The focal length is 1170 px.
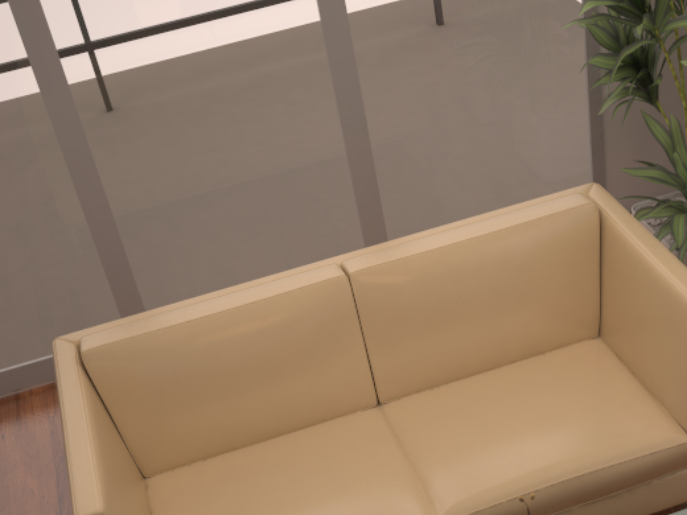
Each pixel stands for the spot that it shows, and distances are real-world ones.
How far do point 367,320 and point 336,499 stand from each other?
571mm

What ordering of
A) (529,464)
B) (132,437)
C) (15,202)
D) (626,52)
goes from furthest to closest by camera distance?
(15,202) → (626,52) → (132,437) → (529,464)

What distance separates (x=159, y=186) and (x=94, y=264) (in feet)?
1.32

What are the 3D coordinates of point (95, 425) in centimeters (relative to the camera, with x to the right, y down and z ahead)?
(-67, 45, 315)

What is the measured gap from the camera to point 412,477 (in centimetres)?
329

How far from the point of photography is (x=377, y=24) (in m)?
4.41

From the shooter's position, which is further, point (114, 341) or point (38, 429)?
point (38, 429)

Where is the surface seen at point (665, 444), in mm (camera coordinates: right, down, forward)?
(908, 524, 3212)

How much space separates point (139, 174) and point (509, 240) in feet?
5.16

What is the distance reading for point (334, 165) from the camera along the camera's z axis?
4627 millimetres

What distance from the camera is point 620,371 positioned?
3527mm

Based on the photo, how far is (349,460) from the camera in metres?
3.38

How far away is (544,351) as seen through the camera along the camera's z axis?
3.67 meters

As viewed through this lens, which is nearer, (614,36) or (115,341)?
(115,341)

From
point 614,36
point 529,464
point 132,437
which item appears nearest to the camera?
point 529,464

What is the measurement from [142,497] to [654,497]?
1.48m

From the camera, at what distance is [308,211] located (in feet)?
15.4

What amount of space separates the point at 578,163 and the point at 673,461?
194 centimetres

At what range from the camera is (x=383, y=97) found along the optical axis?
4547mm

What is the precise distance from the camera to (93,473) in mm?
2931

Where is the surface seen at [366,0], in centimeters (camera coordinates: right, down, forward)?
(9, -92, 436)

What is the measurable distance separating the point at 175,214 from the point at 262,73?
636 mm
